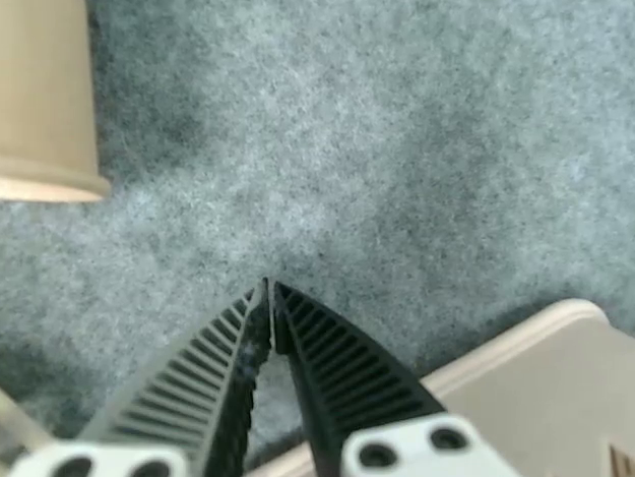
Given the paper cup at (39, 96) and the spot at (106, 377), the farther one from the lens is the spot at (106, 377).
